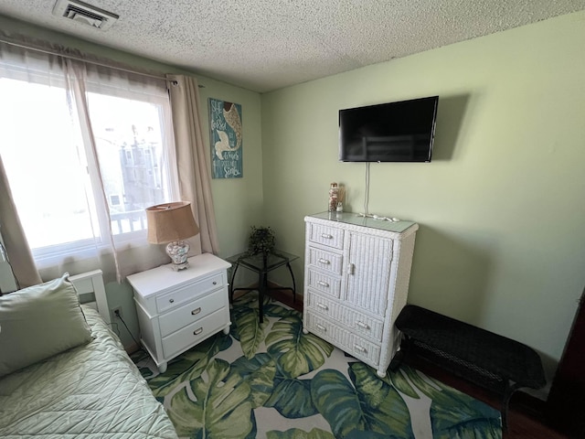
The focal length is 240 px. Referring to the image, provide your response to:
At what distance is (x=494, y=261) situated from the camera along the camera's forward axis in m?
1.60

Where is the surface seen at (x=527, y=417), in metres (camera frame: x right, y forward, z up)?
(1.47, 1.49, -1.24)

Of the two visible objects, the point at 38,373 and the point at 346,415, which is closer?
the point at 38,373

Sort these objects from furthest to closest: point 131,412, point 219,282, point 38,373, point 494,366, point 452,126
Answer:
point 219,282, point 452,126, point 494,366, point 38,373, point 131,412

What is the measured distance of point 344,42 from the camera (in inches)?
61.3

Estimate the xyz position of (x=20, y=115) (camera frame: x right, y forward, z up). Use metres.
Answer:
(-1.59, 1.39, 0.61)

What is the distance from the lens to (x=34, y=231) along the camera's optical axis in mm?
1490

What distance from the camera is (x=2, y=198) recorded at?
1.31 m

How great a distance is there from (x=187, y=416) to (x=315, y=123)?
249 cm

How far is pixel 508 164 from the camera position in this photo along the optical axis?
1.48 metres

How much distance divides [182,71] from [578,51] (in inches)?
102

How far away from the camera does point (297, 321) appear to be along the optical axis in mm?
2414

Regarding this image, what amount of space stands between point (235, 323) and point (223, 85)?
7.75 feet

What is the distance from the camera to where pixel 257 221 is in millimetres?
2953

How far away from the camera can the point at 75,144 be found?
1.57 meters

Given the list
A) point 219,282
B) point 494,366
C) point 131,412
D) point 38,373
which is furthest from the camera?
point 219,282

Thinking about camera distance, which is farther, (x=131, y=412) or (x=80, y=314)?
(x=80, y=314)

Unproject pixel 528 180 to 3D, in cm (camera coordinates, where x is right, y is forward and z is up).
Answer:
(142, 143, 23)

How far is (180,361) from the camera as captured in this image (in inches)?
74.6

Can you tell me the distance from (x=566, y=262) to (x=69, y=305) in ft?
9.20

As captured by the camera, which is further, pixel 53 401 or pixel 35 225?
pixel 35 225

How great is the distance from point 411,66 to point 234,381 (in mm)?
2635

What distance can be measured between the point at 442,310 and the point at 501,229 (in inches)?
29.2
